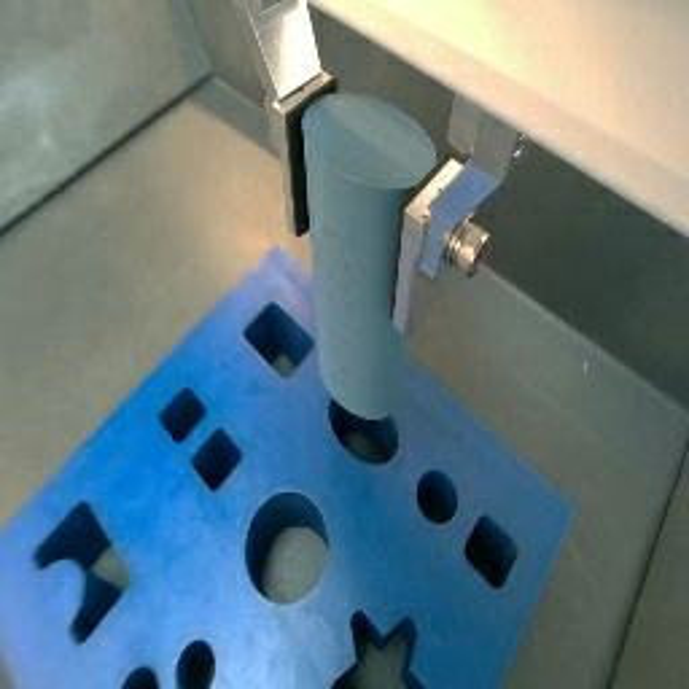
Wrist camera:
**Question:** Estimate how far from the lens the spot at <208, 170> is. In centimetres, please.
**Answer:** ~42.7 centimetres.

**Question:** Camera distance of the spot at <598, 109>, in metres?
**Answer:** ~0.064 metres.

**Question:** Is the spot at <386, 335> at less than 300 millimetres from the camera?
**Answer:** Yes.

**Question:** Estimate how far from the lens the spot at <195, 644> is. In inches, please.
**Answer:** ~8.0 inches.

